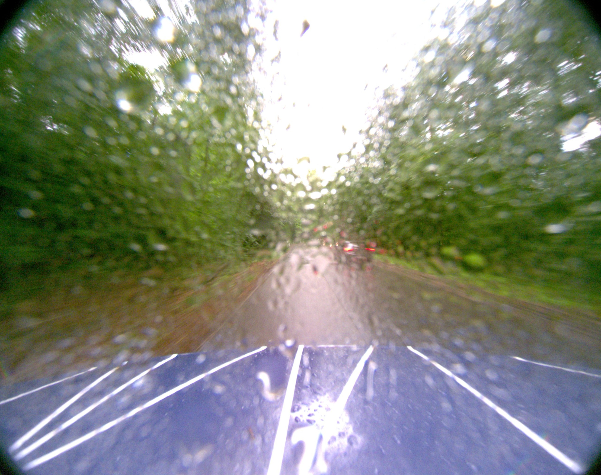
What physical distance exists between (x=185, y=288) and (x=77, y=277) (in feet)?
9.68

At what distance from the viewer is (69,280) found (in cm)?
454

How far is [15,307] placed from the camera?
3378 mm

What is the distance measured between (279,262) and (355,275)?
6477mm

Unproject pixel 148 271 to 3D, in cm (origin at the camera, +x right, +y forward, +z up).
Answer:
(-505, 694, -105)

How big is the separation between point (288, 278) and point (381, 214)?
11.7 meters

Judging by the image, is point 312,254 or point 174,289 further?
point 312,254

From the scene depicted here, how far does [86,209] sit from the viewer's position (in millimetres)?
6347

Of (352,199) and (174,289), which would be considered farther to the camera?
(352,199)

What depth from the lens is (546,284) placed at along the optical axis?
594 centimetres

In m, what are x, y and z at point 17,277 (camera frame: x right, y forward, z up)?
(-4.37, 3.24, -0.57)

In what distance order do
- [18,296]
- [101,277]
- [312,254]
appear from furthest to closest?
1. [312,254]
2. [101,277]
3. [18,296]

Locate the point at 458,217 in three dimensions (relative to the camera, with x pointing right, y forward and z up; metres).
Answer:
(8.07, 10.84, 1.16)

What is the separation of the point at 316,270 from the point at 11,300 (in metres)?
9.75

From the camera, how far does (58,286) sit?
166 inches

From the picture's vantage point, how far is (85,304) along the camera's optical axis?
14.0 ft

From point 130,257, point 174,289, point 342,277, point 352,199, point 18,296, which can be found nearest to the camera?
point 18,296

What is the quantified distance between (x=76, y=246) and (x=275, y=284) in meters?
5.63

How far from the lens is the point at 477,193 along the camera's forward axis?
32.9 ft

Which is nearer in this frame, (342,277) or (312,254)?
(342,277)

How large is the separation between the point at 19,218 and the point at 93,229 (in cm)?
163

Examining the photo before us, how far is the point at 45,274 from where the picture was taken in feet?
13.6

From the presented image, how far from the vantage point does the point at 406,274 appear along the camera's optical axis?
32.6 ft
